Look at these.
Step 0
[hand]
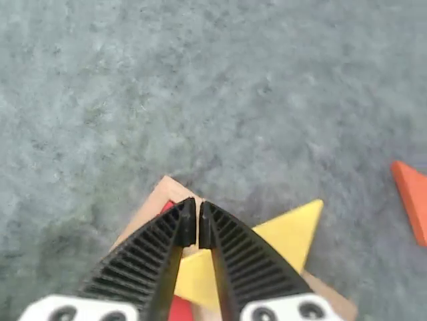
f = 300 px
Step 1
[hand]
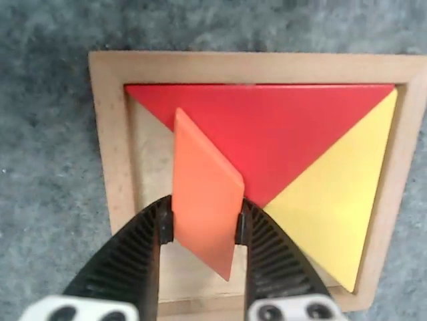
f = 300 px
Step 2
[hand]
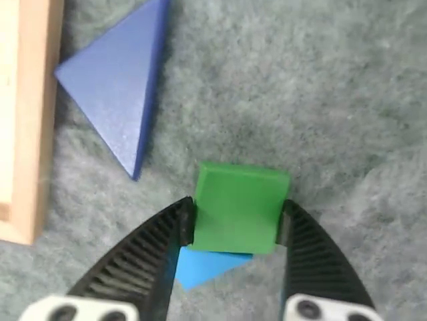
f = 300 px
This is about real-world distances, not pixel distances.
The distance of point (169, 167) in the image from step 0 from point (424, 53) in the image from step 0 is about 7.3 inches.
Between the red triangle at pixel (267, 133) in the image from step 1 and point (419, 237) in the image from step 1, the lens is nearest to the red triangle at pixel (267, 133) in the image from step 1.
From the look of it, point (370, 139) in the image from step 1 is 5.0 inches from the camera.
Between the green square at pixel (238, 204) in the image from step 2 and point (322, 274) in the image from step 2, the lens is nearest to point (322, 274) in the image from step 2.
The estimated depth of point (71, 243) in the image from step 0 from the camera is 6.5 inches.
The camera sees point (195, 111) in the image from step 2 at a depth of 4.5 inches.
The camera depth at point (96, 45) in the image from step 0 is 7.5 inches.
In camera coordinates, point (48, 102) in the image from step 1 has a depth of 4.3 inches.
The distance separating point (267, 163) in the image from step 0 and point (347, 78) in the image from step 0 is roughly 3.1 inches.
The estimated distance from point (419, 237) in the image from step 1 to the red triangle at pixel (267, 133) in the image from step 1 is 4.6 inches.
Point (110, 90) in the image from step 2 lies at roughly 4.1 inches from the camera.
